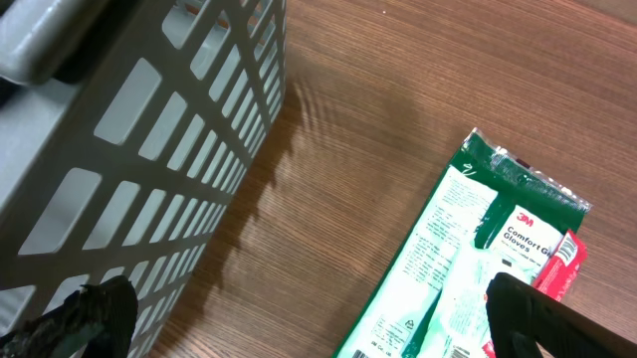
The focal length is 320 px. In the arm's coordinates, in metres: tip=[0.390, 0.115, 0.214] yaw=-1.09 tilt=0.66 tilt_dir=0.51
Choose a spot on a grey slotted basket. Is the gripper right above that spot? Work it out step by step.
Grey slotted basket: at (149, 129)
Where the gripper would land: (324, 260)
Gap right in the image ≈ -0.064 m
Gap up in the image ≈ 0.056 m
Image right, in the arm's axes = (cos(yaw), sin(yaw)) = (cos(-1.09), sin(-1.09)) = (0.462, -0.887)
Image up, in the arm's axes = (-sin(yaw), cos(yaw)) = (0.887, 0.462)
Move = gap right · image right + gap up · image up = -0.064 · (0.462, -0.887) + 0.056 · (0.887, 0.462) = (0.020, 0.083) m
New position = tip + move = (0.390, 0.115) + (0.020, 0.083) = (0.410, 0.198) m
Distance to move = √(0.020² + 0.083²) = 0.085 m
Lined up (within 0.02 m)? 0.085 ≥ 0.02, so no
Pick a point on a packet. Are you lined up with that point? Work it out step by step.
Packet: at (468, 260)
Where the gripper would land: (324, 260)
Gap right in the image ≈ 0.125 m
Gap up in the image ≈ 0.002 m
Image right, in the arm's axes = (cos(yaw), sin(yaw)) = (cos(-1.09), sin(-1.09)) = (0.462, -0.887)
Image up, in the arm's axes = (-sin(yaw), cos(yaw)) = (0.887, 0.462)
Move = gap right · image right + gap up · image up = 0.125 · (0.462, -0.887) + 0.002 · (0.887, 0.462) = (0.060, -0.110) m
New position = tip + move = (0.390, 0.115) + (0.060, -0.110) = (0.450, 0.005) m
Distance to move = √(0.060² + (-0.110)²) = 0.125 m
Lined up (within 0.02 m)? 0.125 ≥ 0.02, so no
